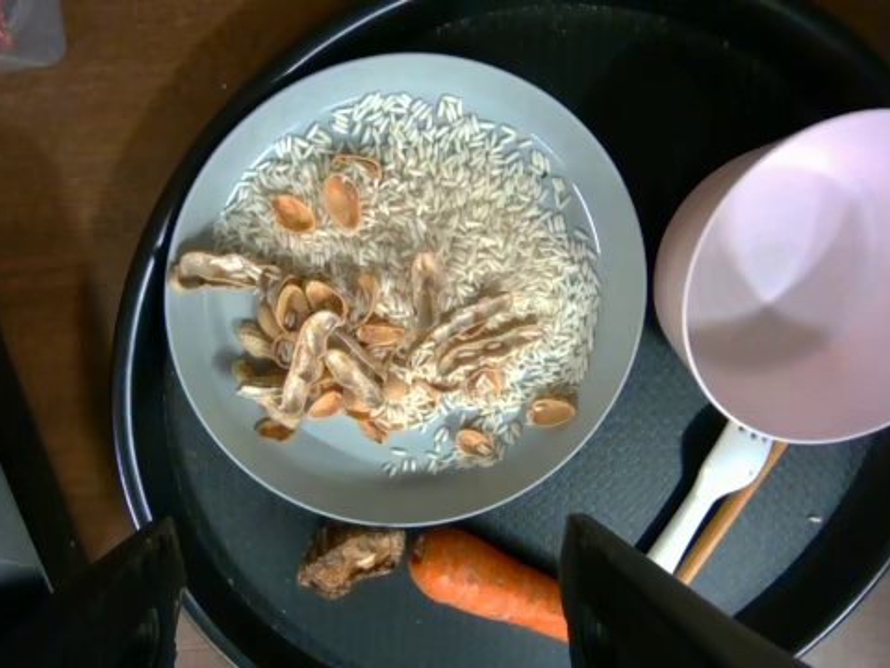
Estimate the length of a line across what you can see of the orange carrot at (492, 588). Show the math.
Physical span ≈ 2.8 cm
Edge pixels: (482, 617), (504, 554)
Span in pixels = √((504 - 482)² + (617 - 554)²) = 67 px
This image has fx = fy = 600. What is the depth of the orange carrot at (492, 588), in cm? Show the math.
Distance from the camera = focal length · physical span / span in pixels = 600 · 2.8 / 67 = 25.1 cm
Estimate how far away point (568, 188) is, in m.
0.239
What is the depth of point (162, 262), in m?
0.225
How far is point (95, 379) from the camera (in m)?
0.257
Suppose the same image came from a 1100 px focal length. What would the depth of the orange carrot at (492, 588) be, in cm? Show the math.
Distance from the camera = focal length · physical span / span in pixels = 1100 · 2.8 / 67 = 46.0 cm
